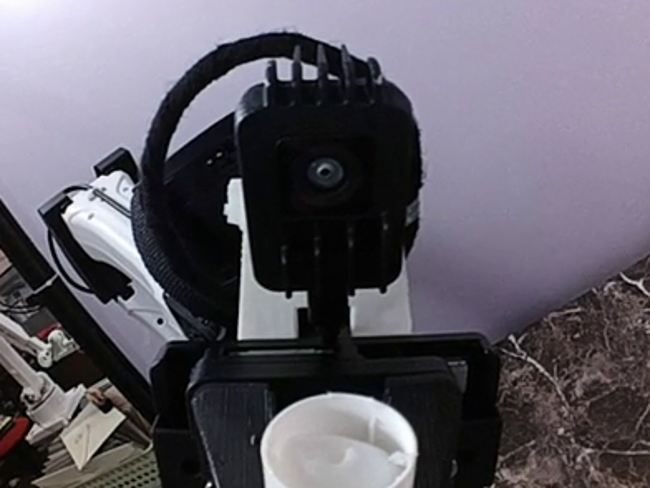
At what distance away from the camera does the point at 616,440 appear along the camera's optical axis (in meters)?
0.454

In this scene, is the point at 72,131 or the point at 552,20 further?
the point at 72,131

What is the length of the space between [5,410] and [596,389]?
314.2 cm

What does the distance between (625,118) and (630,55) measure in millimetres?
78

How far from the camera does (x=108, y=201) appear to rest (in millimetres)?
412

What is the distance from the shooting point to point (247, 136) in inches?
4.47

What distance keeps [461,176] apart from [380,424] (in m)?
0.597

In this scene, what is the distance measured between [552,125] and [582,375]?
289mm

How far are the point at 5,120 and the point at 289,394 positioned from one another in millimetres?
644

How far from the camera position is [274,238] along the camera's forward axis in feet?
0.410

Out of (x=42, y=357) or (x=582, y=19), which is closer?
(x=582, y=19)

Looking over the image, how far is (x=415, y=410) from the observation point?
138mm

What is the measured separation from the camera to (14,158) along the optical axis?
0.638 m

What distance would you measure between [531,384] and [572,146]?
0.929ft

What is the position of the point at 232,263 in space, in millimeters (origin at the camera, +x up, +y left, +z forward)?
(-7, 35, 215)

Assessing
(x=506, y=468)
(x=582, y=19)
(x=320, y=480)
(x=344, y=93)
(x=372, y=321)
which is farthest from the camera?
(x=582, y=19)

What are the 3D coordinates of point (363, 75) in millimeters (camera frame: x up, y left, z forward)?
(35, -8, 116)

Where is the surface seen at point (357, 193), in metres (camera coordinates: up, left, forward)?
(0.011, -0.007, 0.119)

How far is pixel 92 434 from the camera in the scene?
0.799m

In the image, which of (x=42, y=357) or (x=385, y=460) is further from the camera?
(x=42, y=357)

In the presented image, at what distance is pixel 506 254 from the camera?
678mm

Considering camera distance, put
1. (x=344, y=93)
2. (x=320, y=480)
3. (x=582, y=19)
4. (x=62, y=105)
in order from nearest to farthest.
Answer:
(x=320, y=480) → (x=344, y=93) → (x=582, y=19) → (x=62, y=105)

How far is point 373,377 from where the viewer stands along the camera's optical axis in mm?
146
